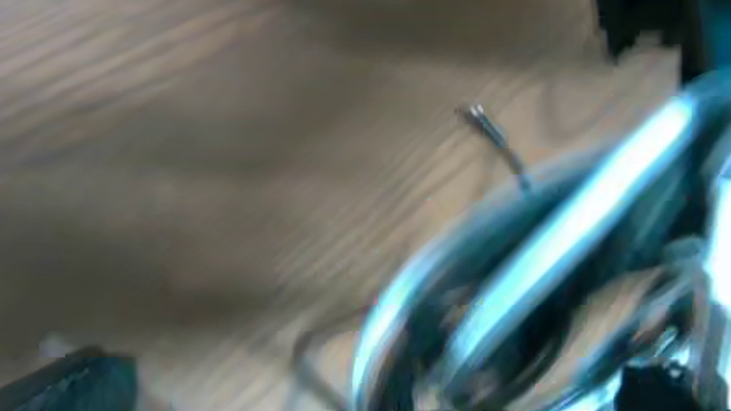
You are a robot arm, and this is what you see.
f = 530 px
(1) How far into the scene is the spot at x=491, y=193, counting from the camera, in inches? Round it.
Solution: 14 inches
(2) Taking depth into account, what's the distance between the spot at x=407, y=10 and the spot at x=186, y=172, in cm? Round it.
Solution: 21 centimeters
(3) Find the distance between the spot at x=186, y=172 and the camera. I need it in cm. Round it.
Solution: 33 centimeters
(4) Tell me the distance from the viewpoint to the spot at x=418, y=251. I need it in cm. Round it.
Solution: 34 centimeters
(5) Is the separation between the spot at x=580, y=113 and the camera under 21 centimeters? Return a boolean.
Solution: false
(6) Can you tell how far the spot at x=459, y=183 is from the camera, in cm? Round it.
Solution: 36 centimeters
